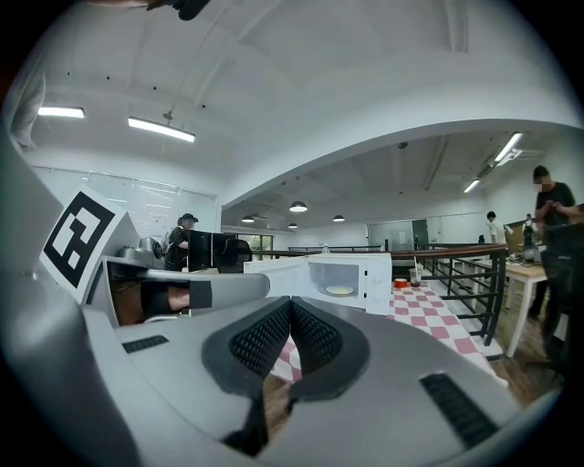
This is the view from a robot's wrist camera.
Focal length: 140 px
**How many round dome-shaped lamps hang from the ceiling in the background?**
Three

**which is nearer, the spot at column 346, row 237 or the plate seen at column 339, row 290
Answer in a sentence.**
The plate seen at column 339, row 290 is the nearer one.

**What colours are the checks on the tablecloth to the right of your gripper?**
Pink and white

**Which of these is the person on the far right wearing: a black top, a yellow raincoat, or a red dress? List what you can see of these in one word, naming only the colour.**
Black

